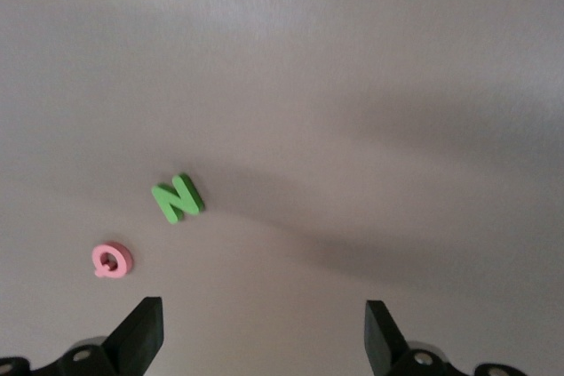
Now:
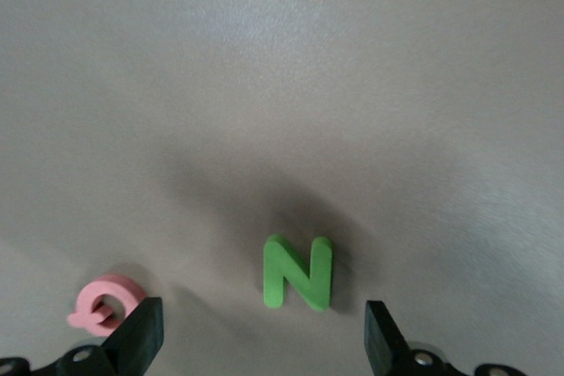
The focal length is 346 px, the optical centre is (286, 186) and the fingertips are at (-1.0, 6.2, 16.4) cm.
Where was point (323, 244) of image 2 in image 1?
[176, 176]
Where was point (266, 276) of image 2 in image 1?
[161, 206]
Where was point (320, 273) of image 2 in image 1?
[184, 192]
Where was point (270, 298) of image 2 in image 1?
[170, 218]
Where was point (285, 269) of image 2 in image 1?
[167, 199]
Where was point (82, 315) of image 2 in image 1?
[98, 268]
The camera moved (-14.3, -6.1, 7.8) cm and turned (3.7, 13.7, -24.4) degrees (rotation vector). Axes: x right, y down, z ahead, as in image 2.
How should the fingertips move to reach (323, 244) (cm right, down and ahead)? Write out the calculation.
In image 1: (176, 176)
Lens distortion: small
With the camera's turn undone = (176, 176) rotated by (-3.7, -13.7, 24.4) degrees = (90, 130)
Parallax in x = 90 - 323 = -233 px
Pixels from centre = 90 - 286 = -196 px
Depth = (focal length × move right - pixels from centre × move ahead) / parallax = (346 × (-14.3) - (-196) × 7.8) / (-233) = (-4947.8 - (-1528.8)) / (-233) = -3419 / (-233) = 14.7 cm
Right of the camera = (x - centre x) × depth / focal length = (323 - 286) × 14.7 / 346 = 1.6 cm
Down from the camera = (y - centre y) × depth / focal length = (244 - 186) × 14.7 / 346 = 2.5 cm
Offset = (right, down, depth) - fingertips = (1.6, 2.5, 14.7) - (-1.0, 6.2, 16.4) = (2.6, -3.7, -1.7) cm
Would the fingertips close on that exact spot? no
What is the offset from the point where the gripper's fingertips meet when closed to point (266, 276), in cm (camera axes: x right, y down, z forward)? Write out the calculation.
In image 1: (161, 206)
Lens distortion: small
With the camera's turn undone = (161, 206) rotated by (-3.7, -13.7, 24.4) degrees = (57, 152)
Parallax in x = 57 - 266 = -209 px
Pixels from centre = 57 - 286 = -229 px
Depth = (focal length × move right - pixels from centre × move ahead) / parallax = (346 × (-14.3) - (-229) × 7.8) / (-209) = (-4947.8 - (-1786.2)) / (-209) = -3161.6 / (-209) = 15.1 cm
Right of the camera = (x - centre x) × depth / focal length = (266 - 286) × 15.1 / 346 = -0.9 cm
Down from the camera = (y - centre y) × depth / focal length = (276 - 186) × 15.1 / 346 = 3.9 cm
Offset = (right, down, depth) - fingertips = (-0.9, 3.9, 15.1) - (-1.0, 6.2, 16.4) = (0.1, -2.3, -1.3) cm
Would the fingertips close on that exact spot? no
